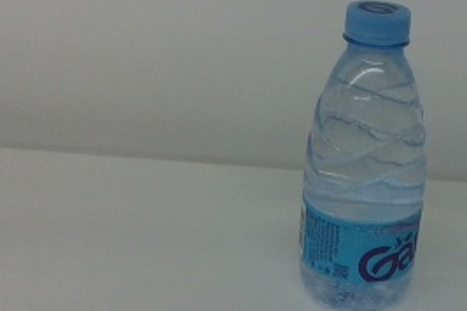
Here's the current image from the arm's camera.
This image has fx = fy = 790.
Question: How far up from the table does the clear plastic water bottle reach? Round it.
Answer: About 17 centimeters

